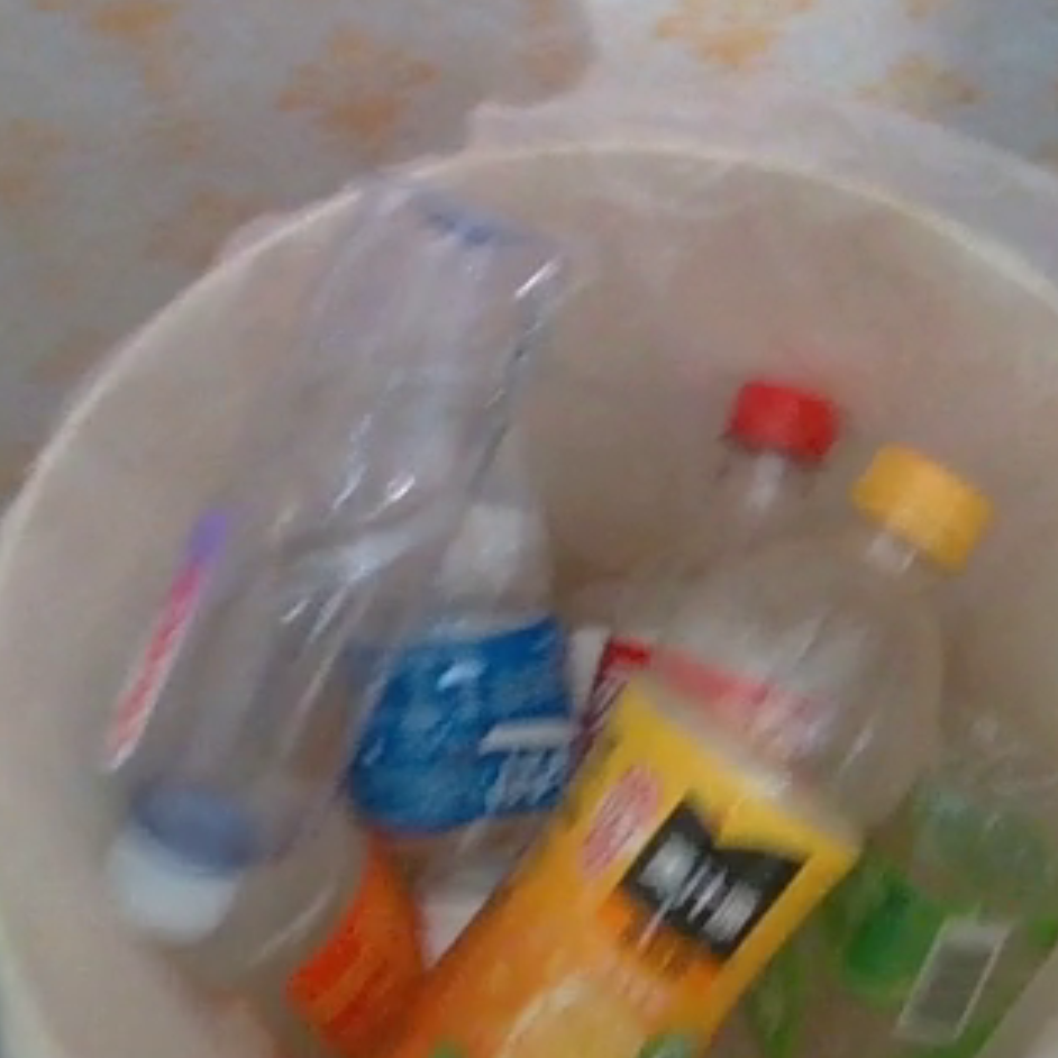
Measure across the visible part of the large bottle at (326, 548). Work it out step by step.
Actual size ≈ 20.0 cm
Endpoints: (237, 992), (400, 183)
Apparent size = √((400 - 237)² + (992 - 183)²) = 825 px
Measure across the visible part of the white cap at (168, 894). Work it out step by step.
Actual size ≈ 2.9 cm
Endpoints: (109, 866), (222, 919)
Apparent size = √((222 - 109)² + (919 - 866)²) = 125 px
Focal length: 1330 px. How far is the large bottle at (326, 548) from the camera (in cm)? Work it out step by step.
Depth = focal length · actual size / apparent size = 1330 · 20.0 / 825 = 32.2 cm
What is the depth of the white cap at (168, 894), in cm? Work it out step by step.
Depth = focal length · actual size / apparent size = 1330 · 2.9 / 125 = 30.9 cm
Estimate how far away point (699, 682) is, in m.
0.294
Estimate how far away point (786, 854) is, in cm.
27.8
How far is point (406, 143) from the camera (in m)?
0.518
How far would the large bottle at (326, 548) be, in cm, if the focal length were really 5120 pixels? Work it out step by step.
Depth = focal length · actual size / apparent size = 5120 · 20.0 / 825 = 124.1 cm
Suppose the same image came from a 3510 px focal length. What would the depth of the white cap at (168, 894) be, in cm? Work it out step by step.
Depth = focal length · actual size / apparent size = 3510 · 2.9 / 125 = 81.4 cm
